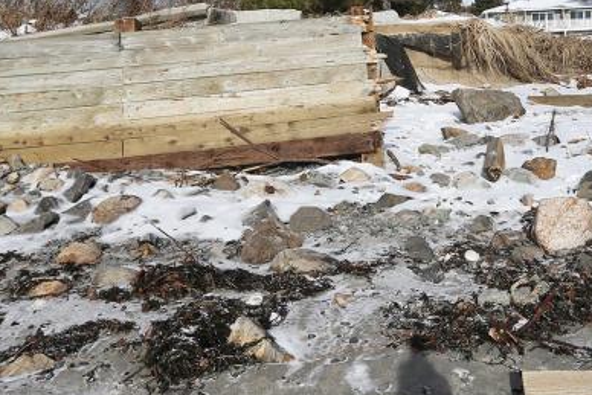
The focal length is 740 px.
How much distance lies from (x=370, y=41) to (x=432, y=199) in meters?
1.72

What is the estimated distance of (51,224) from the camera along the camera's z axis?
18.2 ft

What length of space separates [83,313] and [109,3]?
15.3m

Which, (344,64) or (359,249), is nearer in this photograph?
(359,249)

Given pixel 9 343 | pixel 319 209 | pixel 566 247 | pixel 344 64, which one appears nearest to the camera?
pixel 9 343

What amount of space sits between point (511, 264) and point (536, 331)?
35.2 inches

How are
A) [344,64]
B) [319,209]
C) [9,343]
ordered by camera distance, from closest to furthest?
1. [9,343]
2. [319,209]
3. [344,64]

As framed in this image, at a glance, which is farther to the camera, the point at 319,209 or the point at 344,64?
the point at 344,64

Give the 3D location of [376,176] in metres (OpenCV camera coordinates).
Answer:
(0.69, -0.19, 6.32)

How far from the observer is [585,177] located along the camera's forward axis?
5.45 m

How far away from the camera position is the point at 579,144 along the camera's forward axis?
7.01 metres

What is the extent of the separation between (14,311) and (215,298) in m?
1.08

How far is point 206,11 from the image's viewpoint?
6949mm

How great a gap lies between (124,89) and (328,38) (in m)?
1.82

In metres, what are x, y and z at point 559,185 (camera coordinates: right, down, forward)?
(2.11, -0.10, 5.80)

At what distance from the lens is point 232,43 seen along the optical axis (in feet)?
20.9

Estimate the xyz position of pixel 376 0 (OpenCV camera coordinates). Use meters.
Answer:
(3.03, -7.43, 27.09)

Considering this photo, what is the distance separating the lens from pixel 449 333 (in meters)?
3.71

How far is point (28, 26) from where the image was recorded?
14.3 meters

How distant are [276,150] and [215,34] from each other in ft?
3.74

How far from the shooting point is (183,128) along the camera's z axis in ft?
21.4

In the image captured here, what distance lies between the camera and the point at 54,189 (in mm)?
6051

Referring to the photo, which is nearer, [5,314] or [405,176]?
[5,314]
